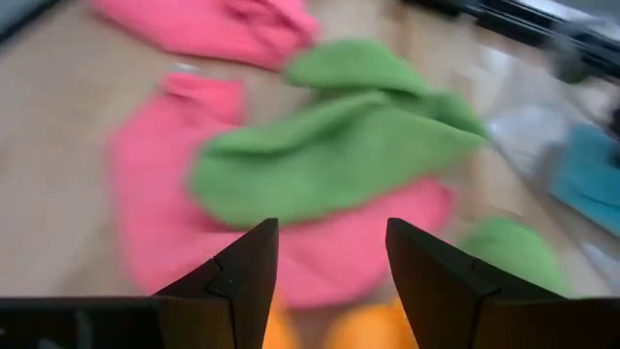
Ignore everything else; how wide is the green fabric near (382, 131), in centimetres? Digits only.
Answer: 12.7
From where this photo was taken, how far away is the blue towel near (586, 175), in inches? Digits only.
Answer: 11.1
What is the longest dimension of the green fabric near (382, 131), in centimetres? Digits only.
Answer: 18.3
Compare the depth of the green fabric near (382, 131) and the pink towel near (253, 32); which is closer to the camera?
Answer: green fabric
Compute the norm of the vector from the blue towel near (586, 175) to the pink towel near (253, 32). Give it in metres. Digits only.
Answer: 0.337
